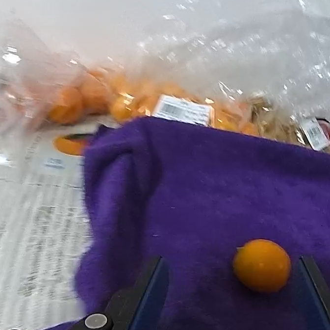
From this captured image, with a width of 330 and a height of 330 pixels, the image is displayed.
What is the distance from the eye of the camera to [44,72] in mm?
266

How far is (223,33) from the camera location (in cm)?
34.2

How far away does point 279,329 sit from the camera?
14.8 centimetres

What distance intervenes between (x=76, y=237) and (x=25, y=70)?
0.16m

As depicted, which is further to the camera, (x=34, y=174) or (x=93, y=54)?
(x=93, y=54)

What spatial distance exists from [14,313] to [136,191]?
0.377ft

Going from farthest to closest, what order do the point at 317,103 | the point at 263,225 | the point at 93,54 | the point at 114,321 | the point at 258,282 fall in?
the point at 93,54
the point at 317,103
the point at 263,225
the point at 258,282
the point at 114,321

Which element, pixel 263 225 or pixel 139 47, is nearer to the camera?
pixel 263 225

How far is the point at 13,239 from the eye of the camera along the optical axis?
0.18 m

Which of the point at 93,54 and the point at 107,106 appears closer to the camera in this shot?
the point at 107,106

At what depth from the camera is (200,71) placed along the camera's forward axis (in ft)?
1.11

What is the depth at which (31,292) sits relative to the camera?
0.15 metres

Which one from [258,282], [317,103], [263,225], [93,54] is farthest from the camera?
[93,54]

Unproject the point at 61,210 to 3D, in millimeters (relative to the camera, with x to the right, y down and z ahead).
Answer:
(-76, 31, 210)

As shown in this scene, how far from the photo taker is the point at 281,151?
0.891ft

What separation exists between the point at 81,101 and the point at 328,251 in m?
0.28

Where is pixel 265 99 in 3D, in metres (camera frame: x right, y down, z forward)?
(0.118, -0.080, 0.344)

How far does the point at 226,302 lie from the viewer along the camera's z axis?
162mm

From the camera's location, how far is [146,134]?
249 mm

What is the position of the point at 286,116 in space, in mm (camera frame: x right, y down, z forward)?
(137, -58, 323)

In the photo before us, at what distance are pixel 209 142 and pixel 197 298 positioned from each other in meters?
0.14

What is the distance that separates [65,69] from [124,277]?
226 millimetres

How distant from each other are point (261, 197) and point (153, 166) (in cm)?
9.7
